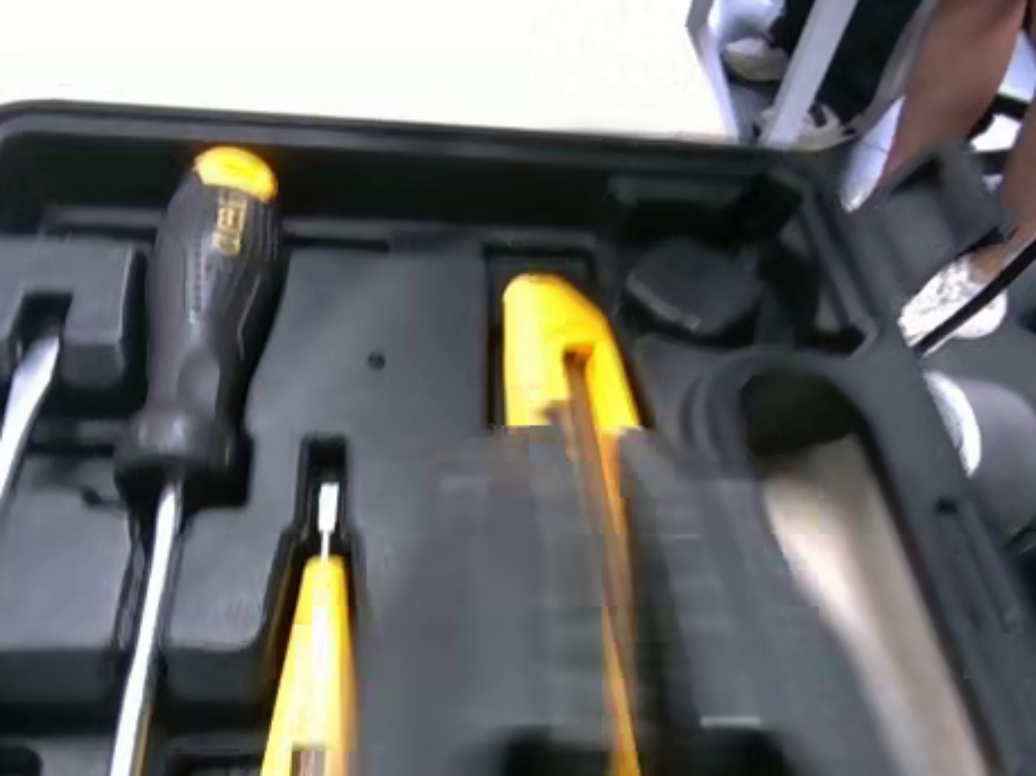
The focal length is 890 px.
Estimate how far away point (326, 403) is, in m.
0.154
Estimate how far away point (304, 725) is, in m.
0.116
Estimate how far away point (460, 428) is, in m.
0.150
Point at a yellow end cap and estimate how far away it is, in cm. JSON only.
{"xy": [229, 168], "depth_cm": 18.7}
